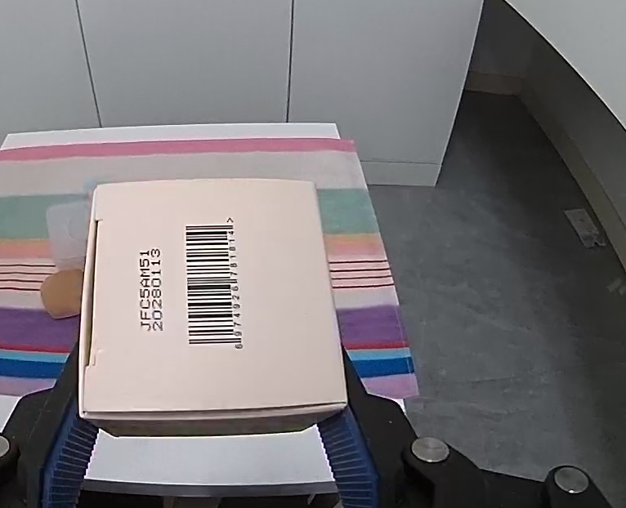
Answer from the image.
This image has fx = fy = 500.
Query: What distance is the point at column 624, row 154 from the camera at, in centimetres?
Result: 126.7 centimetres
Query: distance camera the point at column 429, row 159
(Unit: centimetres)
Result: 132.2 centimetres
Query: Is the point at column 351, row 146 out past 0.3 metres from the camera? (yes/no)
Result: yes
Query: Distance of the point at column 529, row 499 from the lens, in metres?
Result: 0.074 metres
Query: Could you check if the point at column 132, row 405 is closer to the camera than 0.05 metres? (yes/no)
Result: no
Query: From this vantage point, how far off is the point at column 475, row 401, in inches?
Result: 38.5 inches
